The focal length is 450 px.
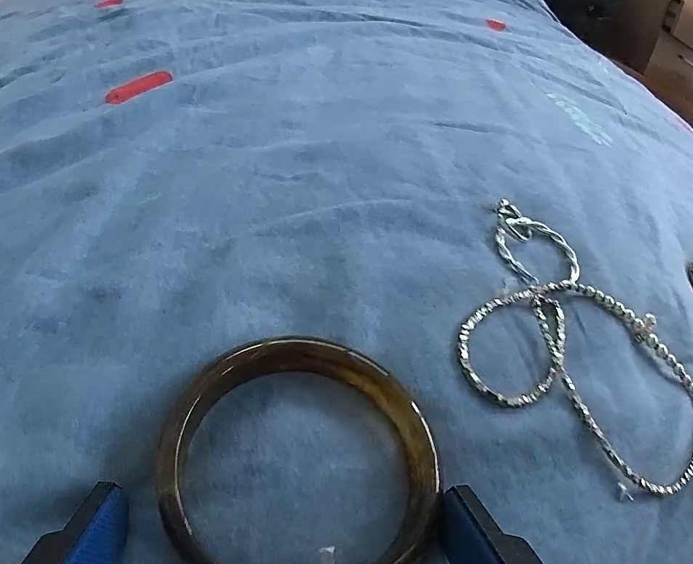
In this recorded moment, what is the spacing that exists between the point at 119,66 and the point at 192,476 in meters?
0.298

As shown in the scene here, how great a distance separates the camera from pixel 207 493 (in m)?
0.098

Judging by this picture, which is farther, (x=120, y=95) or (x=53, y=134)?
(x=120, y=95)

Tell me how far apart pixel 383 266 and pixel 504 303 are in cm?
4.7

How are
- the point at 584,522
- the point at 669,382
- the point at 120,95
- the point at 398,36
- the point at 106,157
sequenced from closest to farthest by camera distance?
the point at 584,522, the point at 669,382, the point at 106,157, the point at 120,95, the point at 398,36

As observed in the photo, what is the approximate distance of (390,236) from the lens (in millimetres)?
171

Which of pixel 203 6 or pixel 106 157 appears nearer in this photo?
pixel 106 157

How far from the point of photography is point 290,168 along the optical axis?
7.59 inches

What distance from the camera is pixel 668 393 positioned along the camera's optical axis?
0.484ft

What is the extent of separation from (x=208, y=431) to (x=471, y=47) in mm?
462

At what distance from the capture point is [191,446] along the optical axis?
0.105 m

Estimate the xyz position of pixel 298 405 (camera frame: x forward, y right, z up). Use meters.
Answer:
(0.119, -0.013, -0.034)

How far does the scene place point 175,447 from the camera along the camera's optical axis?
9.8 cm

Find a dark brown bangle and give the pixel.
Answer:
(298,479)

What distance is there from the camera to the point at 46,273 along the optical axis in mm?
134

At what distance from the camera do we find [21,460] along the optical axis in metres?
0.091

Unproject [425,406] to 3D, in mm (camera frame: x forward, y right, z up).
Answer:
(125, 23, -35)

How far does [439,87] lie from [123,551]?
12.74 inches
